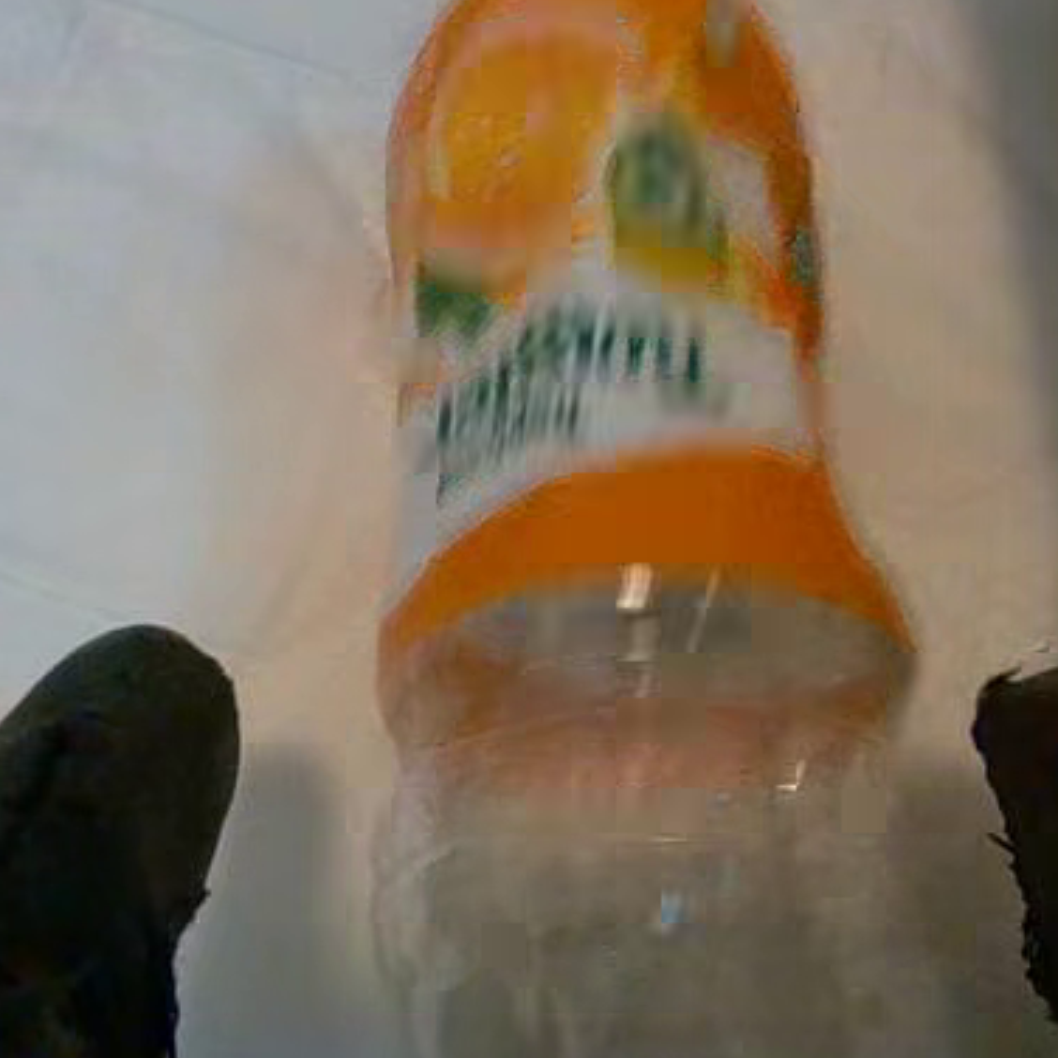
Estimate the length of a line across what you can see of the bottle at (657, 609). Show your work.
Actual span ≈ 5.2 cm
Endpoints: (386, 605), (898, 614)
Span in the image = √((898 - 386)² + (614 - 605)²) = 512 px
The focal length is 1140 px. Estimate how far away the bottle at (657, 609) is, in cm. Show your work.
Depth = focal length · actual span / span in the image = 1140 · 5.2 / 512 = 11.6 cm
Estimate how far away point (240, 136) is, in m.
0.184
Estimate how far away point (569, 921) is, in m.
0.113
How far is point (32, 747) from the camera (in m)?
0.076
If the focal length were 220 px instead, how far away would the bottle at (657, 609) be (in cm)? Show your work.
Depth = focal length · actual span / span in the image = 220 · 5.2 / 512 = 2.2 cm
